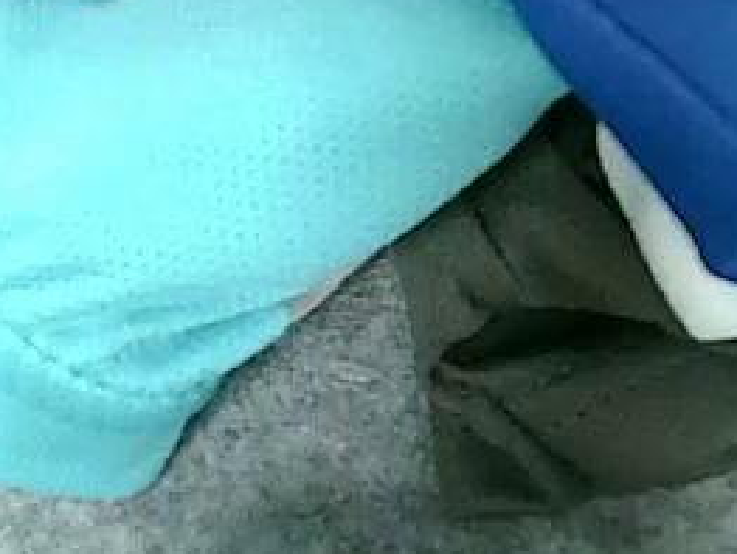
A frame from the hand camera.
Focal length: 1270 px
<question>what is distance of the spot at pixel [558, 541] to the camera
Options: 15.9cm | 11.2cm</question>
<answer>15.9cm</answer>
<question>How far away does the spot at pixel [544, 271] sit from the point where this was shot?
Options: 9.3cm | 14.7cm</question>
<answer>14.7cm</answer>
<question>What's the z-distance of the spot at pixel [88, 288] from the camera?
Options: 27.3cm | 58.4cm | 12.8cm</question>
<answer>12.8cm</answer>
